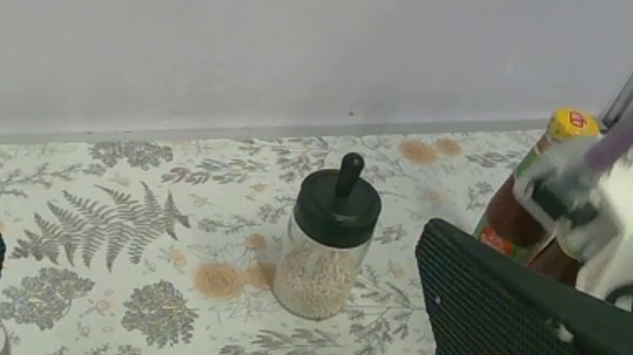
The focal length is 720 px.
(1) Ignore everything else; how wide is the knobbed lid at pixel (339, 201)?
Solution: ~6.4 cm.
